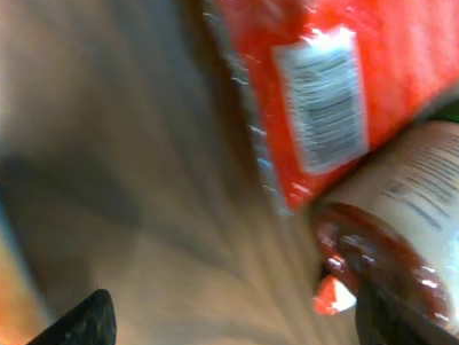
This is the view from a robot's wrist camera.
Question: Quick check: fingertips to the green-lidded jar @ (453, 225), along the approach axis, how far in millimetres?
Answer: 34 millimeters

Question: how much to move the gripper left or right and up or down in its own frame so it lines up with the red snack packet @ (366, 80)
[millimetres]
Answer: 42 millimeters to the right, then 52 millimeters up

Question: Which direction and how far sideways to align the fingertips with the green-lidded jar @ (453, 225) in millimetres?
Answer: 75 millimeters to the right

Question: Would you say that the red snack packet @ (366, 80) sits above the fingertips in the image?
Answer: yes

